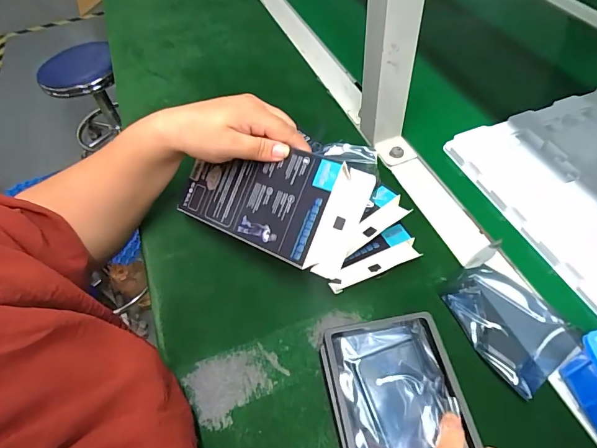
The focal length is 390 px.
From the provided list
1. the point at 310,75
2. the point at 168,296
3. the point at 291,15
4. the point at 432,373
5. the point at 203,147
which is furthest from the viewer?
the point at 291,15

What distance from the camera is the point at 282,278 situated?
15.24 inches

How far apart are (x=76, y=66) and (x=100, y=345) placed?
1454 mm

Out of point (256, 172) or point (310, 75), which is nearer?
point (256, 172)

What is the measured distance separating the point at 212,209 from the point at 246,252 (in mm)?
60

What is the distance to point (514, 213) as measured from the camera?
409 mm

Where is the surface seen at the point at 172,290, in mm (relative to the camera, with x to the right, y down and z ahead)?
(-126, 67, 389)

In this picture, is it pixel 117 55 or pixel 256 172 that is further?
pixel 117 55

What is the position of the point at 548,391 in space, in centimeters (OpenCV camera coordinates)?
(19.9, 13.3, 31.0)

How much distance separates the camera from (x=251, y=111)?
33.5 centimetres

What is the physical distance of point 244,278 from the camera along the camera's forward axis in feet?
1.287

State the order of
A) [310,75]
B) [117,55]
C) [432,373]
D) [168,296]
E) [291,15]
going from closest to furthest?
1. [432,373]
2. [168,296]
3. [310,75]
4. [117,55]
5. [291,15]

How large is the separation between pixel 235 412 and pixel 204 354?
2.27 inches

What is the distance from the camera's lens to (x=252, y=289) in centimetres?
38.4

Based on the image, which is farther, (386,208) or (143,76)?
(143,76)

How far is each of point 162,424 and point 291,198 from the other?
19.1 cm

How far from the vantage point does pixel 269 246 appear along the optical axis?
339 millimetres

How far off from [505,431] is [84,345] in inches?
12.64

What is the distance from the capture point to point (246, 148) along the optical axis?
333mm

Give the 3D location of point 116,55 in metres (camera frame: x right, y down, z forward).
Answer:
(-0.313, -0.290, 0.668)

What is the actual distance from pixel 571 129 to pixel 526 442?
1.246 ft

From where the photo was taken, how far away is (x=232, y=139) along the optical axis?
32.6 centimetres

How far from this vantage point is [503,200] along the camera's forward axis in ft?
1.380
